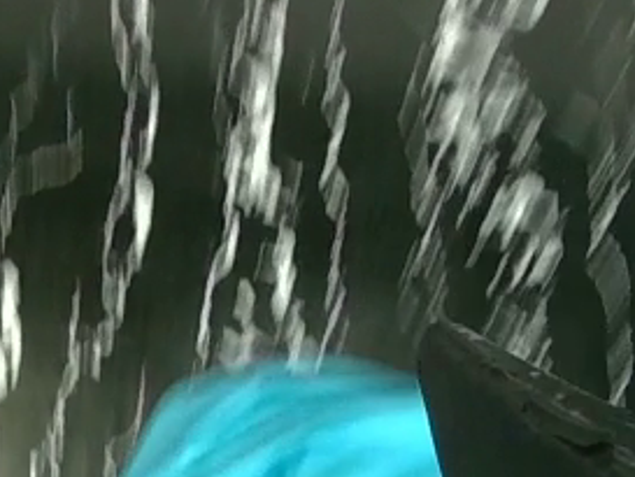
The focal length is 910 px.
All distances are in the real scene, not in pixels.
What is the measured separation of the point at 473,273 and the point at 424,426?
0.079 m

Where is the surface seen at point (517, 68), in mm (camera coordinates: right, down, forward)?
(98, -85, 473)

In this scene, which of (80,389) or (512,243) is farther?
(512,243)

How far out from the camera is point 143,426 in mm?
415

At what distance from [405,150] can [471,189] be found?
0.122ft

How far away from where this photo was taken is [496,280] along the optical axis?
45.8 cm

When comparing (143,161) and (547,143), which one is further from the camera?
(547,143)

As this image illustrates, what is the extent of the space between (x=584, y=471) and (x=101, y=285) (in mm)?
343

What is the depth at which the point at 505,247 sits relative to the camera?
1.513 feet

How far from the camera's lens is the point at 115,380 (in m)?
0.414

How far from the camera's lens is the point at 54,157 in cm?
41.9

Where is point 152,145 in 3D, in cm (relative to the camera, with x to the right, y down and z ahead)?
(-8.0, -4.5, 43.0)

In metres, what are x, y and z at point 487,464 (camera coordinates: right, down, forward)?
(0.023, 0.031, 0.128)

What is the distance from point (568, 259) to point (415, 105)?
10.6 centimetres

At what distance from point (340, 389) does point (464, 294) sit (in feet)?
0.254

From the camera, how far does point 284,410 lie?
1.352 feet

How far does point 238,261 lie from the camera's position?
0.433 m

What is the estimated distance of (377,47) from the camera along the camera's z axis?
1.506 feet

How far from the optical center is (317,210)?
443mm

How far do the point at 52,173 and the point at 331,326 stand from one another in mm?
152
